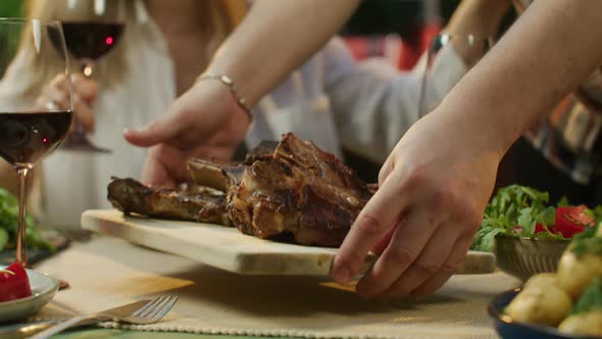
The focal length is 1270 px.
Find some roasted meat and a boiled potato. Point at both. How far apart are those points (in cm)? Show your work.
Roasted meat: pixel (289, 191), depth ≈ 144.2 cm
Boiled potato: pixel (540, 305), depth ≈ 114.0 cm
Gap across the image ≈ 24.8 cm
Depth gap = 144.2 − 114.0 = 30.2 cm
Straight-line distance = √(gap across the image² + depth gap²) = √(24.8² + 30.2²) = 39.1 cm
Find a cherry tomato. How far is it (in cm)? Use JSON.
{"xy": [571, 221], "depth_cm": 147.7}
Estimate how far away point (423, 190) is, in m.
1.30
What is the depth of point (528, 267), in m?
1.42
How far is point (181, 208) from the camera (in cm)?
161.0
